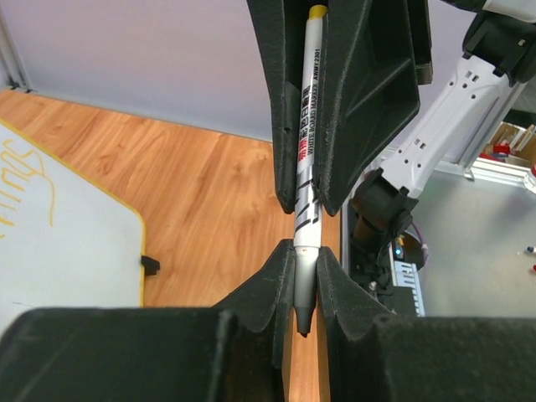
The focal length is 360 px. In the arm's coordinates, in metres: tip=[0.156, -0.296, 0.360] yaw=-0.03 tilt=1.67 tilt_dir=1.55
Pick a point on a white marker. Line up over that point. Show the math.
White marker: at (309, 209)
Spot straight below the gripper: (305, 249)
Error right in the picture ≈ -0.003 m
Error up in the picture ≈ -0.003 m
Picture right, in the arm's axes = (cos(yaw), sin(yaw)) = (cos(-0.03), sin(-0.03)) = (1.000, -0.030)
Picture up, in the arm's axes = (-sin(yaw), cos(yaw)) = (0.030, 1.000)
Move = error right · picture right + error up · picture up = -0.003 · (1.000, -0.030) + (-0.003) · (0.030, 1.000) = (-0.003, -0.003) m
Target = tip + move = (0.156, -0.296) + (-0.003, -0.003) = (0.153, -0.299) m
Length of the move = √((-0.003)² + (-0.003)²) = 0.004 m
Lined up before moving (within 0.02 m)? 0.004 < 0.02, so yes
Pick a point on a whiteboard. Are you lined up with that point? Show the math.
Whiteboard: at (45, 240)
Spot straight below the gripper: (305, 249)
Error right in the picture ≈ -0.240 m
Error up in the picture ≈ 0.137 m
Picture right, in the arm's axes = (cos(yaw), sin(yaw)) = (cos(-0.03), sin(-0.03)) = (1.000, -0.030)
Picture up, in the arm's axes = (-sin(yaw), cos(yaw)) = (0.030, 1.000)
Move = error right · picture right + error up · picture up = -0.240 · (1.000, -0.030) + 0.137 · (0.030, 1.000) = (-0.236, 0.144) m
Target = tip + move = (0.156, -0.296) + (-0.236, 0.144) = (-0.080, -0.152) m
Length of the move = √((-0.236)² + 0.144²) = 0.276 m
Lined up (within 0.02 m)? 0.276 ≥ 0.02, so no
